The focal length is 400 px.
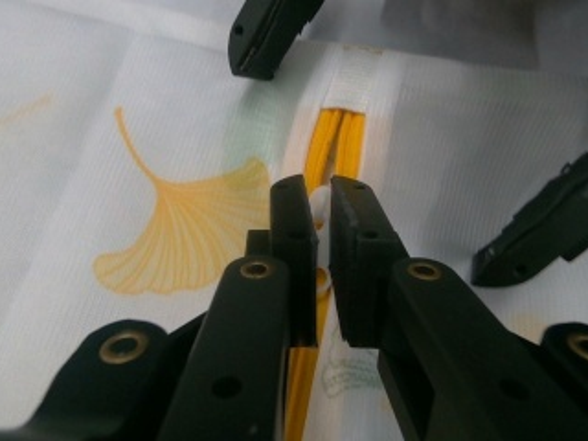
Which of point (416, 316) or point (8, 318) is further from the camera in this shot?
point (8, 318)

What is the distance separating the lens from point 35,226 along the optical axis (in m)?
0.107

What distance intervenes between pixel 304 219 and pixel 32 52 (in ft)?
0.363

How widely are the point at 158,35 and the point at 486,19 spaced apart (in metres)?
0.119

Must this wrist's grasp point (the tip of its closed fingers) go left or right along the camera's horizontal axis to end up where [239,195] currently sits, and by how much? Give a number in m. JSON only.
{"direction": "left", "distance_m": 0.025}

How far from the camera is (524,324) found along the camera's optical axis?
11.1 centimetres

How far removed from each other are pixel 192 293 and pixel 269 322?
51mm

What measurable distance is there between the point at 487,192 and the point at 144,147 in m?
0.106

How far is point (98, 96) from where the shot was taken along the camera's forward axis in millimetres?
123

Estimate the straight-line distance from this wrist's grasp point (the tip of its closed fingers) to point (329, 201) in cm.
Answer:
0.8

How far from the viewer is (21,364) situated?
95 mm

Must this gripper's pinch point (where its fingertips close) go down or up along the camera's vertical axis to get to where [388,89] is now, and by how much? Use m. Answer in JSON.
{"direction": "up", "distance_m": 0.044}

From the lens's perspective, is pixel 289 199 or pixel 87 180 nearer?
pixel 289 199

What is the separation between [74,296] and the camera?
10.2cm

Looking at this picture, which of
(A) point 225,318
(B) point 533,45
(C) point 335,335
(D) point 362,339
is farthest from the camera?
(B) point 533,45

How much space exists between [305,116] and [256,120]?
1.6cm

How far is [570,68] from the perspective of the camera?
5.59 inches

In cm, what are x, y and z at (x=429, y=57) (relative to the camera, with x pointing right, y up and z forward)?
(4.5, 5.4, 13.2)

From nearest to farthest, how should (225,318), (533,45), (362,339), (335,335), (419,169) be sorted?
(225,318) → (362,339) → (335,335) → (419,169) → (533,45)

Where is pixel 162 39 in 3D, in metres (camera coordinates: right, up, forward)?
(-0.044, 0.061, 0.133)

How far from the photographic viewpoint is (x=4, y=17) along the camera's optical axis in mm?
129

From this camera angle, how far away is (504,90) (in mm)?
131

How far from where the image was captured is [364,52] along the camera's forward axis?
13.1 cm

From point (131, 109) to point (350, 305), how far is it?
0.091 metres

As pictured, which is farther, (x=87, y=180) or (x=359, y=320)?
(x=87, y=180)

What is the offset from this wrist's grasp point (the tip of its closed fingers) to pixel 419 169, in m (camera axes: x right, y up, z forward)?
(0.030, 0.018, 0.012)

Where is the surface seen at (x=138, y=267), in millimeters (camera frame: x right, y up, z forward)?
(-41, -13, 106)
